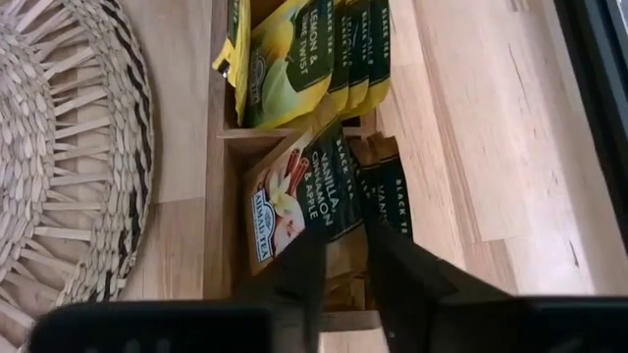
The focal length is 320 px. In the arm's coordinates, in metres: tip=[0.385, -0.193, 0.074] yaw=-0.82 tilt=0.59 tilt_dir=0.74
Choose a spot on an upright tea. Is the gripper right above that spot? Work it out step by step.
Upright tea: at (305, 191)
Going straight down, the gripper lands at: (350, 232)
Gap right in the image ~ -0.016 m
Gap up in the image ~ 0.016 m
Image right, in the arm's axes = (cos(yaw), sin(yaw)) = (cos(-0.82), sin(-0.82)) = (0.682, -0.731)
Image up, in the arm's axes = (-sin(yaw), cos(yaw)) = (0.731, 0.682)
Move = gap right * image right + gap up * image up = -0.016 * (0.682, -0.731) + 0.016 * (0.731, 0.682) = (0.001, 0.023) m
New position = tip + move = (0.385, -0.193) + (0.001, 0.023) = (0.386, -0.170) m
Length of the move = sqrt(0.001**2 + 0.023**2) = 0.023 m
Lined up (within 0.02 m)? 0.023 >= 0.02, so no
